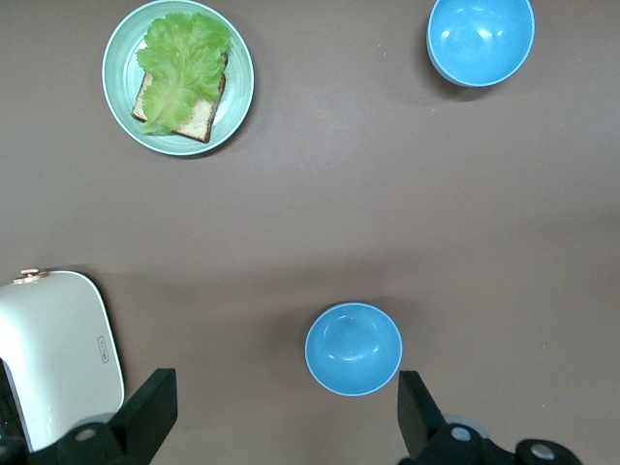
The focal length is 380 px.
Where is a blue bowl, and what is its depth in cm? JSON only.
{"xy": [479, 39], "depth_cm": 50.5}
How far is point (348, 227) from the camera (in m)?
0.542
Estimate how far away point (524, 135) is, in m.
0.527
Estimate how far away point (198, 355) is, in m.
0.566
